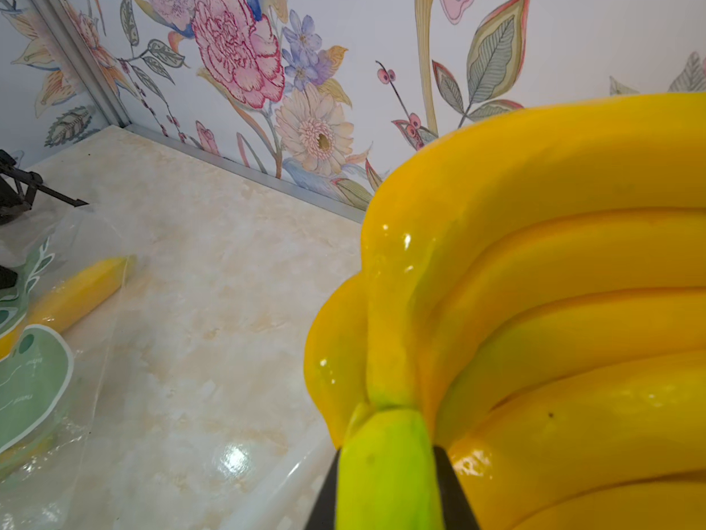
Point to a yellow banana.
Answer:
(78, 295)

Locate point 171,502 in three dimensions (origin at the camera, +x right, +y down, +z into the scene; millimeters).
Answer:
(-126, 157, 294)

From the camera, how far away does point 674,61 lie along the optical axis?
20.4 cm

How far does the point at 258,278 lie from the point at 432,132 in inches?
9.10

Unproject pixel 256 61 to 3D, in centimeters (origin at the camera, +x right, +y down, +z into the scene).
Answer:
(-10.7, -21.9, 45.2)

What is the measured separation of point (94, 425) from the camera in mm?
351

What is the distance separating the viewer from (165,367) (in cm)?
37.5

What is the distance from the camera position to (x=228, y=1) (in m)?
0.422

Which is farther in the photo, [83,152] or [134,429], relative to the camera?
[83,152]

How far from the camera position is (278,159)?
0.555 m

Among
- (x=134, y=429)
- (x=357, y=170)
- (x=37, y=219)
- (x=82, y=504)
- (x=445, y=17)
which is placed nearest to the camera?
(x=445, y=17)

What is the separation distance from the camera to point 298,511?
17.9 cm

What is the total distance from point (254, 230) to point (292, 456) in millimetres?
336

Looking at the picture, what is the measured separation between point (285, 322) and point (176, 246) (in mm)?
198

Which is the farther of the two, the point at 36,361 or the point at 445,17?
the point at 36,361

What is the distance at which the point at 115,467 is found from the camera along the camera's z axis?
32.2 cm

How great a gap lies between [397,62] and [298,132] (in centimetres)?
18.6

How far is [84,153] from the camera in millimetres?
724
